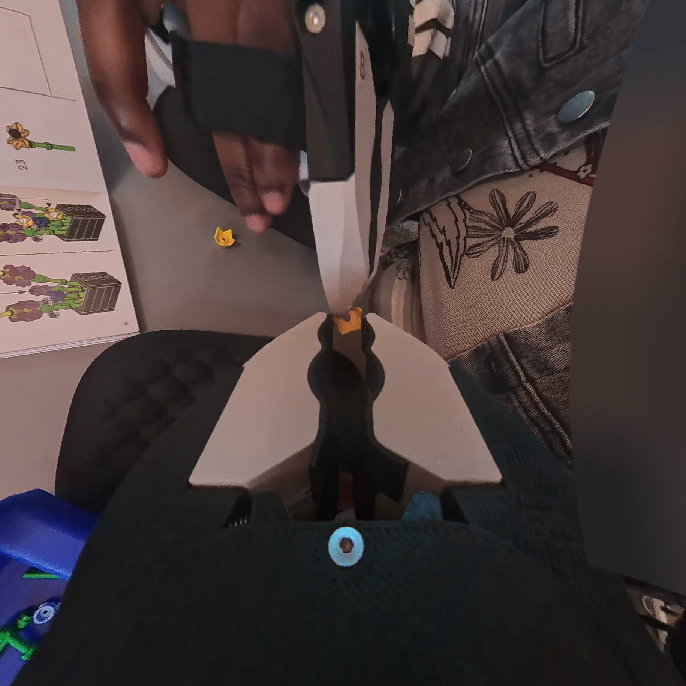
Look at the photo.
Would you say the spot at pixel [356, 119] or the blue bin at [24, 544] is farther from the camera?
blue bin at [24, 544]
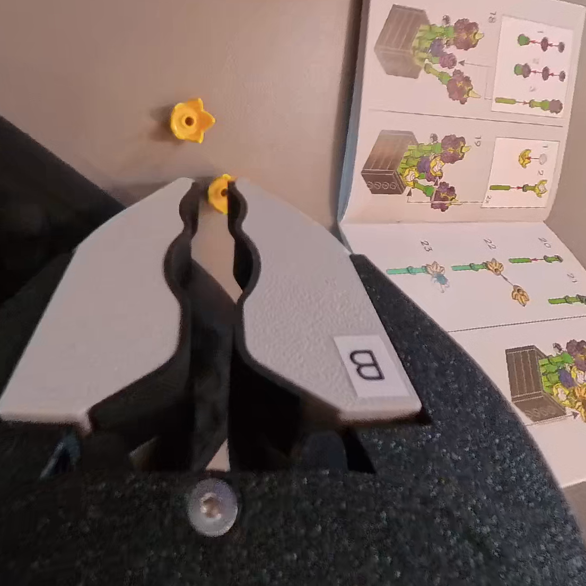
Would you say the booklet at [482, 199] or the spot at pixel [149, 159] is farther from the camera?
booklet at [482, 199]
